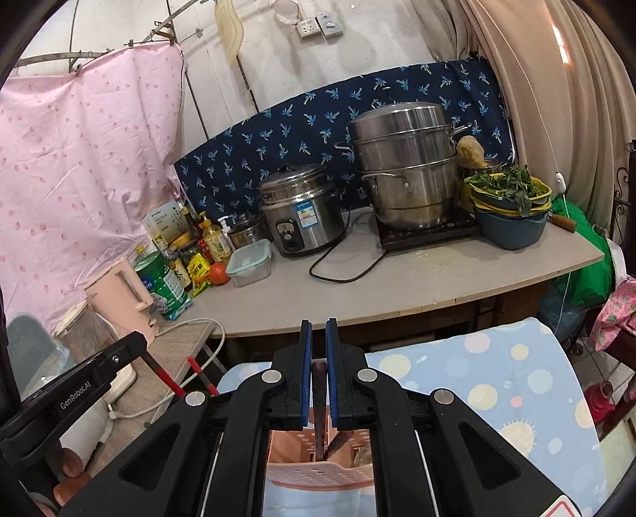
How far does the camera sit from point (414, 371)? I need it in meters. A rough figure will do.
I'd estimate 0.36 m.

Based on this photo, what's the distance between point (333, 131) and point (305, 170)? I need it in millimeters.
262 mm

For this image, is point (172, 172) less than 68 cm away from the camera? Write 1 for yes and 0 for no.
0

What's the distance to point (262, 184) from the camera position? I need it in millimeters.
About 717 mm from the camera.

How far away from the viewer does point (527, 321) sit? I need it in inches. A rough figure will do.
Looks like 13 in.

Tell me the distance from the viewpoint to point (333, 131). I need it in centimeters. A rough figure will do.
Its depth is about 81 cm.

